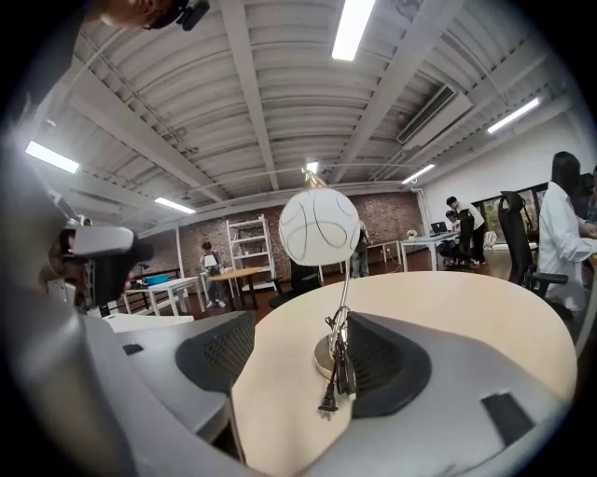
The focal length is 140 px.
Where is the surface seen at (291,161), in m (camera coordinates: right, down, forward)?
(-0.193, -1.907, 3.077)

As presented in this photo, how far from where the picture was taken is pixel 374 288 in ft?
2.193

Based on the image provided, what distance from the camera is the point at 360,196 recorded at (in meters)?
4.569

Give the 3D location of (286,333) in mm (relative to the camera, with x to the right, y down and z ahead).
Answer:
(-43, 310, 430)

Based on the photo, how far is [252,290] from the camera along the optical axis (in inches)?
98.55

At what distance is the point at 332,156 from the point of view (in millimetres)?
3136

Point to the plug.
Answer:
(328, 402)

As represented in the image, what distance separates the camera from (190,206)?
395.7 centimetres

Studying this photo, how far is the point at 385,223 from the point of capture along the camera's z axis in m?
4.601

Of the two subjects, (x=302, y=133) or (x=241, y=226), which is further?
(x=241, y=226)

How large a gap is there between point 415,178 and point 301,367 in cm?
540.0

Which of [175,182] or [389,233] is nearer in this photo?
[175,182]

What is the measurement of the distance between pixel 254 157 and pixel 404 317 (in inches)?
131.33

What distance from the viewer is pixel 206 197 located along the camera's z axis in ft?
12.435

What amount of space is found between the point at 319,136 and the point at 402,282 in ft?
9.415

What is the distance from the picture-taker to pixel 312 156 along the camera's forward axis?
2.997m

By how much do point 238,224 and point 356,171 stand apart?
3788mm
